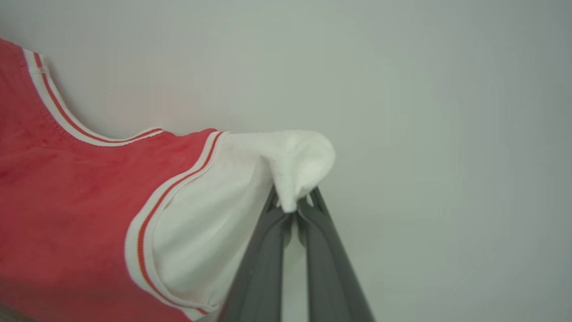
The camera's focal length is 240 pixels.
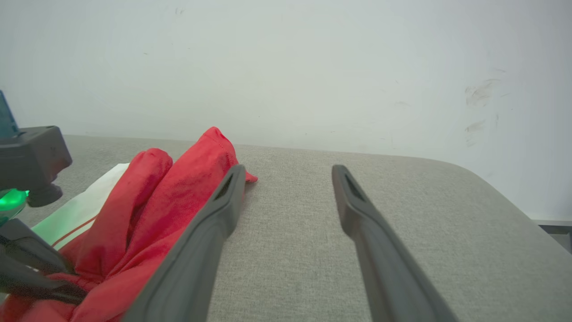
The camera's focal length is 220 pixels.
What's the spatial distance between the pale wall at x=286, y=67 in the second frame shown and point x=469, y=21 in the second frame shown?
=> 16.3 inches.
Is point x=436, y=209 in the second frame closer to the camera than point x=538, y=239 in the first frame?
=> No.
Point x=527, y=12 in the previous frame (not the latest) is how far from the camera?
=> 6.9 inches.
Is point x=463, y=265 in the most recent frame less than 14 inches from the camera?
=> Yes.
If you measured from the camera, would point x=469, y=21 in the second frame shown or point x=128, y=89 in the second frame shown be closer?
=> Point x=469, y=21 in the second frame shown.
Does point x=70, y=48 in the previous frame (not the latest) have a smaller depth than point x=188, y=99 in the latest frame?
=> Yes.
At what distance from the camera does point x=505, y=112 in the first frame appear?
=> 7.9 inches.
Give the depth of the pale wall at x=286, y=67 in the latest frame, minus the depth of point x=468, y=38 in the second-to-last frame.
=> 13.6 inches.
